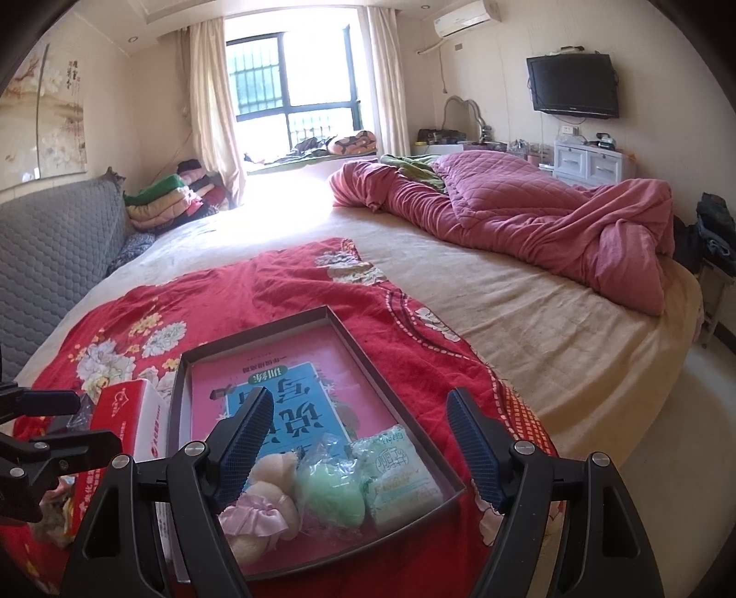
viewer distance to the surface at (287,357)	0.36 meters
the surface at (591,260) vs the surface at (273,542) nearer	The surface at (273,542)
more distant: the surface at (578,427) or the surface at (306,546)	The surface at (578,427)
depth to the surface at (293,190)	2.69 meters
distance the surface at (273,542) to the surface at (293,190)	3.01 meters
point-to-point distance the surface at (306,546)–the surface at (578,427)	0.27 meters
